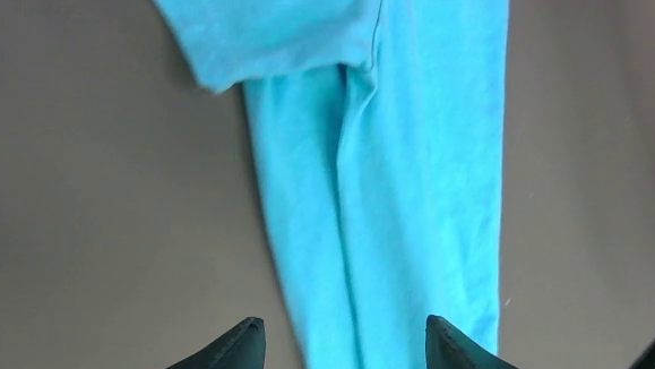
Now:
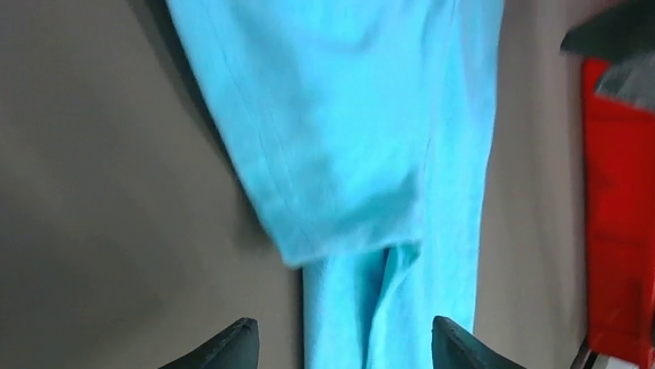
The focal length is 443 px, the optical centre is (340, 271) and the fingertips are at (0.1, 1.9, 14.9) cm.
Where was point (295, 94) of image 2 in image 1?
out of view
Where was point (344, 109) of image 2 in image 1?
out of view
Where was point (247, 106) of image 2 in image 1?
out of view
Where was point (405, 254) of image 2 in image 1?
[358, 87]
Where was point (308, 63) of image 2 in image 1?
out of view
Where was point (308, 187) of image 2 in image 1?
[229, 13]
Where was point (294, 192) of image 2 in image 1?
[215, 19]
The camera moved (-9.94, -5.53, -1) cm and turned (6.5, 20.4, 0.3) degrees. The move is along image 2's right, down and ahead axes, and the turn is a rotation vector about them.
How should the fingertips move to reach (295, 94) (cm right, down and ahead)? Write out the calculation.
In image 1: out of view, so can't triangulate
Estimated depth ≈ 16.5 cm
Right of the camera = (x - centre x) * depth / focal length = (295 - 340) * 16.5 / 443 = -1.7 cm
Down from the camera = (y - centre y) * depth / focal length = (94 - 271) * 16.5 / 443 = -6.6 cm
From the fingertips = (right, down, depth) - fingertips = (-1.7, -6.6, 16.5) - (0.1, 1.9, 14.9) = (-1.8, -8.5, 1.6) cm
Between the fingers? no
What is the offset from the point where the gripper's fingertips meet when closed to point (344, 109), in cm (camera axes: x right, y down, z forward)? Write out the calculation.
In image 1: out of view, so can't triangulate
Estimated depth ≈ 18.2 cm
Right of the camera = (x - centre x) * depth / focal length = (344 - 340) * 18.2 / 443 = 0.2 cm
Down from the camera = (y - centre y) * depth / focal length = (109 - 271) * 18.2 / 443 = -6.7 cm
From the fingertips = (right, down, depth) - fingertips = (0.2, -6.7, 18.2) - (0.1, 1.9, 14.9) = (0.1, -8.6, 3.3) cm
Between the fingers? no
